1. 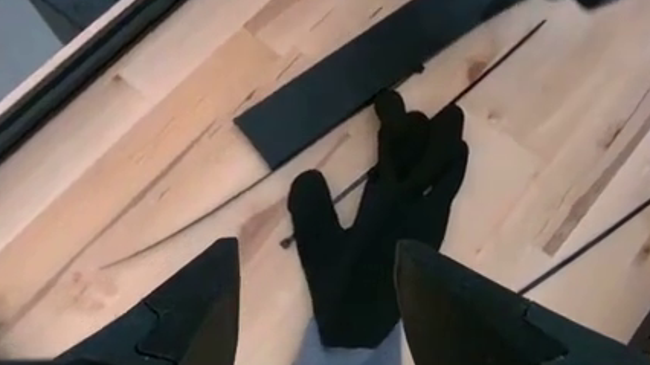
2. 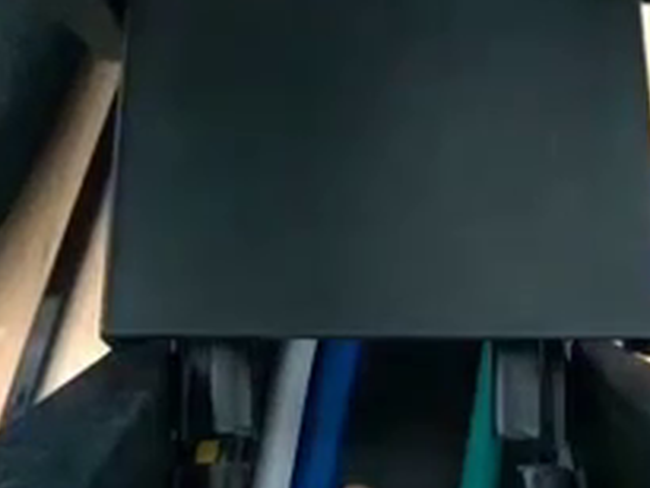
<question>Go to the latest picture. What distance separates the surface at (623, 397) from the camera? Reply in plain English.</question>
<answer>Judging by eye, the surface at (623, 397) is 9.1 centimeters from the camera.</answer>
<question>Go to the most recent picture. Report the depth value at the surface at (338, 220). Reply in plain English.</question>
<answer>The camera's distance to the surface at (338, 220) comes out to 9.2 centimeters.</answer>
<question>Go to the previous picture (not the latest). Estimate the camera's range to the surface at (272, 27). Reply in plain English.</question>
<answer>The estimated depth of the surface at (272, 27) from the camera is 41.6 centimeters.</answer>
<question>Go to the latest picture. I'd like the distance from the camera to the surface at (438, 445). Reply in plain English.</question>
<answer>Looking through the camera, the surface at (438, 445) is about 12.7 centimeters away.</answer>
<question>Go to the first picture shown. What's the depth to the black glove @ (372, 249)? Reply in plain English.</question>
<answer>The depth at the black glove @ (372, 249) is 35.5 centimeters.</answer>
